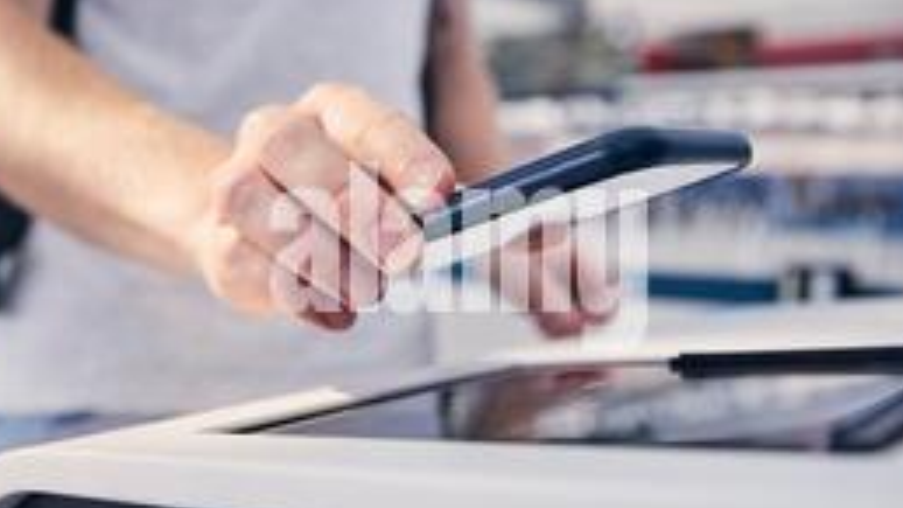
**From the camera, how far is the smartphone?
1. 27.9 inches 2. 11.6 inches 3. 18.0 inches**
3

